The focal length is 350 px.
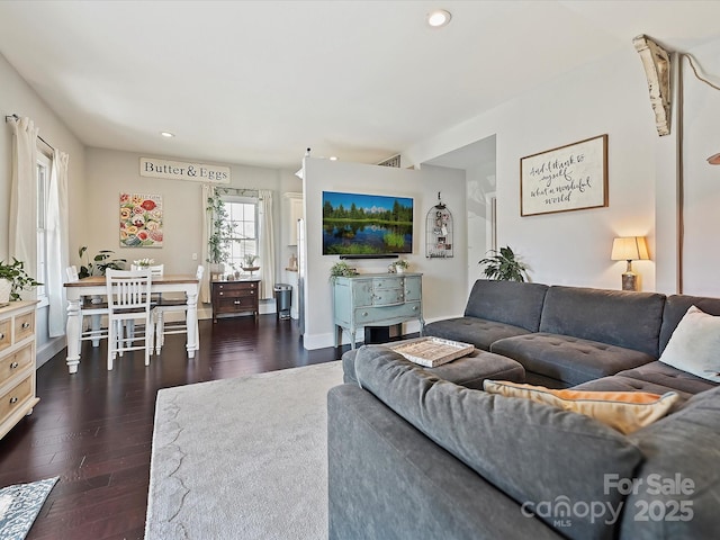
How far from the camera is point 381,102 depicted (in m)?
3.82

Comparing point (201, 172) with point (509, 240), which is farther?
point (201, 172)

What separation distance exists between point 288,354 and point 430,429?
3.39 m

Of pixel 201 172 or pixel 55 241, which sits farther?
pixel 201 172

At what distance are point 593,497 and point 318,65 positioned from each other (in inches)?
132

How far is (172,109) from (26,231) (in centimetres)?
187

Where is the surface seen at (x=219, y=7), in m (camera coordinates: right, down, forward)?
(-0.93, -1.74, 2.33)

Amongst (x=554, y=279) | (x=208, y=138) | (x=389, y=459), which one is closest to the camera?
(x=389, y=459)

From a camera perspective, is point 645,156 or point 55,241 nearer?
point 645,156

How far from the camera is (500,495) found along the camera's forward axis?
0.72 m

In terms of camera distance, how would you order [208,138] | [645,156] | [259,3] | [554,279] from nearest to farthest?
1. [259,3]
2. [645,156]
3. [554,279]
4. [208,138]

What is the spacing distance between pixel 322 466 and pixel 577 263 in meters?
2.88

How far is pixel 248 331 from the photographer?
533 centimetres

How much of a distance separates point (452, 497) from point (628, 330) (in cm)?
243

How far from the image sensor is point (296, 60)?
296 cm

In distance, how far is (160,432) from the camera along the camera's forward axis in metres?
2.30

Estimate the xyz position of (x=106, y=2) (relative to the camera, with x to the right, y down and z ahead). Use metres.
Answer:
(-1.65, -1.74, 2.29)

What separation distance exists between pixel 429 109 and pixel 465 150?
2.82 ft

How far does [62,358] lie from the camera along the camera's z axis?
394 cm

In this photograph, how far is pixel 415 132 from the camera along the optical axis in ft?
15.6

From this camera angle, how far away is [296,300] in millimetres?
6035

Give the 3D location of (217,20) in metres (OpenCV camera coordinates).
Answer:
(-0.99, -1.74, 2.46)

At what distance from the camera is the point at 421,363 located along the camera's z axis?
6.40 ft
